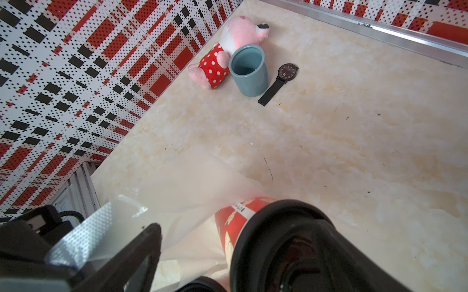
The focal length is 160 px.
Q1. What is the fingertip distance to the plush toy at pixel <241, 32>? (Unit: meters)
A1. 0.373 m

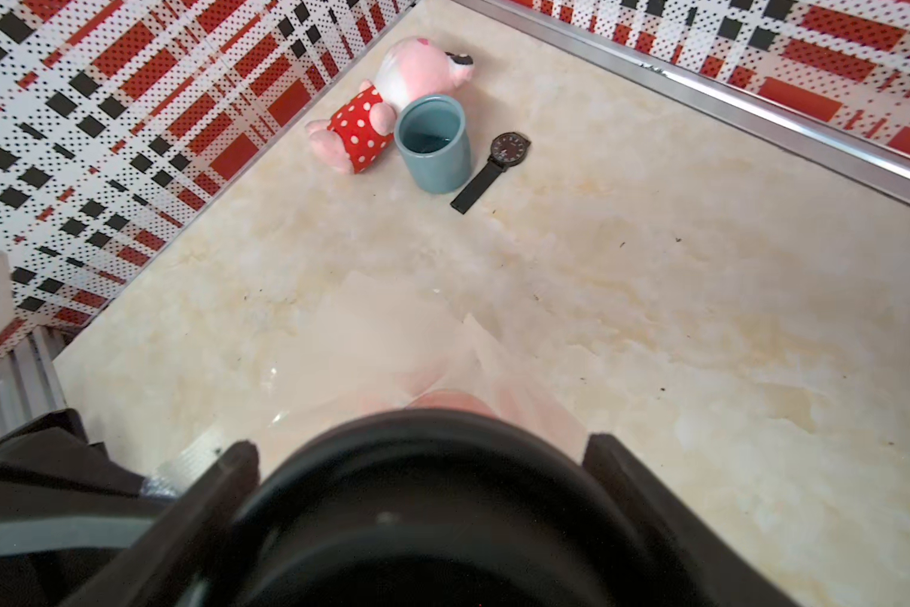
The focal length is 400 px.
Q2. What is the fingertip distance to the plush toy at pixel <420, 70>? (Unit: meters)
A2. 0.409 m

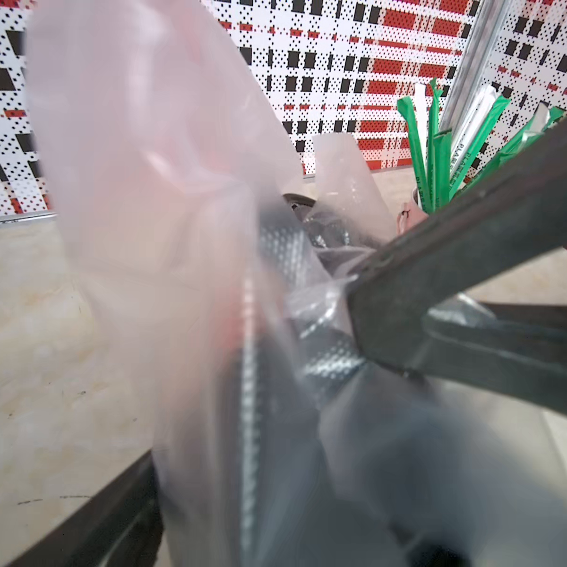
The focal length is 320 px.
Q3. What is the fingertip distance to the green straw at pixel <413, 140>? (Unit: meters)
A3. 0.270 m

